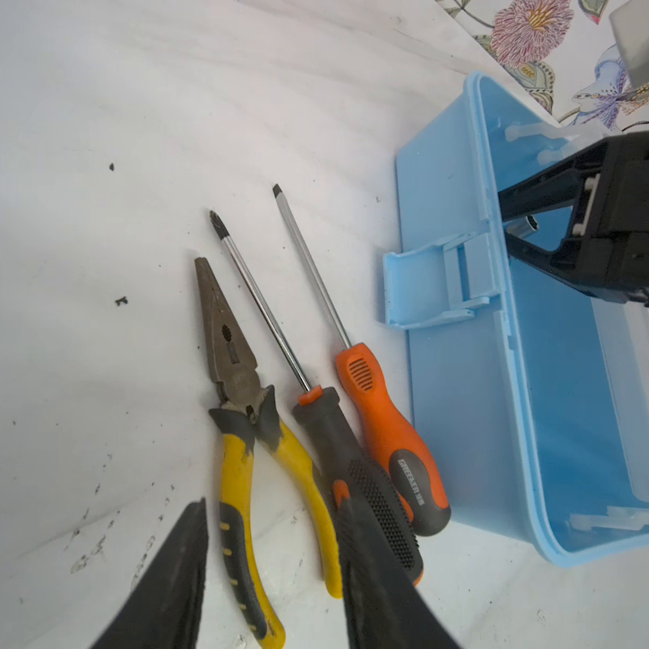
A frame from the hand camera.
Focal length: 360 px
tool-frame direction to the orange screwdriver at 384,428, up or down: down
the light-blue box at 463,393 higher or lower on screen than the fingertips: higher
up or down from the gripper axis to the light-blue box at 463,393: down
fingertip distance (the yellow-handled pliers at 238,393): 7.8 centimetres
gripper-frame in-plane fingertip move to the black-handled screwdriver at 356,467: 4.1 centimetres right; 5.2 centimetres down
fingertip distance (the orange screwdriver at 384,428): 11.7 centimetres
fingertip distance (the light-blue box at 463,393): 15.1 centimetres
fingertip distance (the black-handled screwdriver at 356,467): 9.3 centimetres
